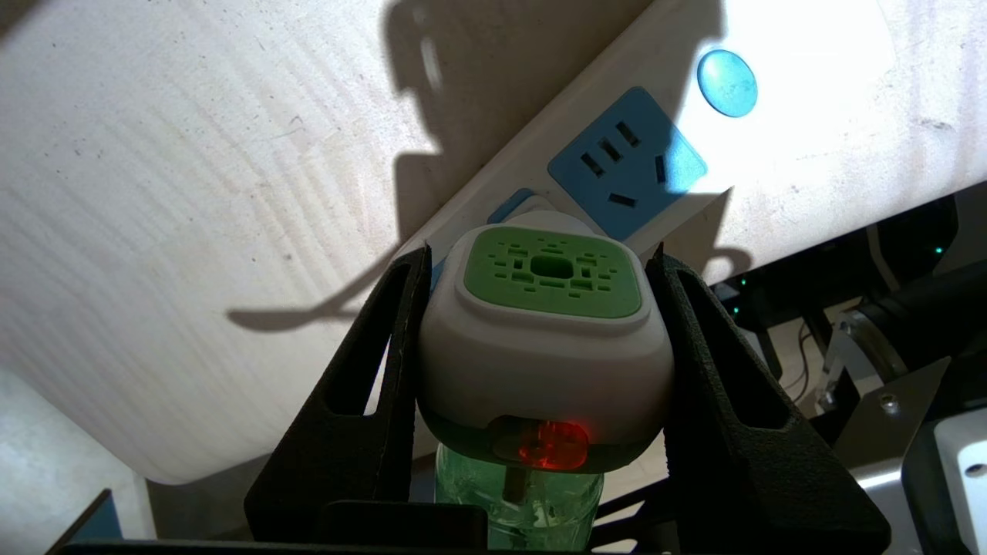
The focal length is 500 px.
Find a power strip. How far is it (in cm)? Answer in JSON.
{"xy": [648, 132], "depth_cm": 13.7}
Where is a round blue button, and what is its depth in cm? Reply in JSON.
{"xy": [726, 72], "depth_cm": 12.9}
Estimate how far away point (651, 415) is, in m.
0.083
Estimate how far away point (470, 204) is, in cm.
15.3
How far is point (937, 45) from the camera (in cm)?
14.7
